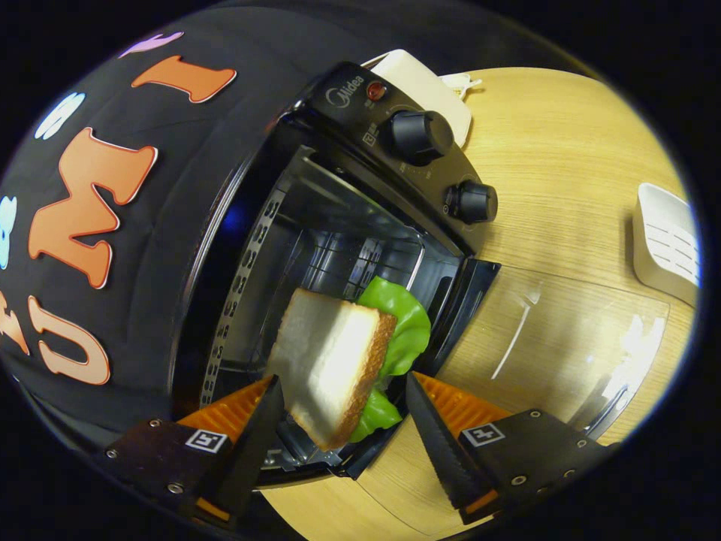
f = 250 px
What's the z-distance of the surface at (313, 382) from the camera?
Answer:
0.132 metres.
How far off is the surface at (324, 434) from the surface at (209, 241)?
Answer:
0.130 metres.
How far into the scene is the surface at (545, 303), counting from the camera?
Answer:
0.142 metres.
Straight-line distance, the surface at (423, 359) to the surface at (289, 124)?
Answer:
0.180 metres.
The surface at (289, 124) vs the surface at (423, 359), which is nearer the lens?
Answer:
The surface at (289, 124).
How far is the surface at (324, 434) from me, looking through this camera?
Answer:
0.110 metres.
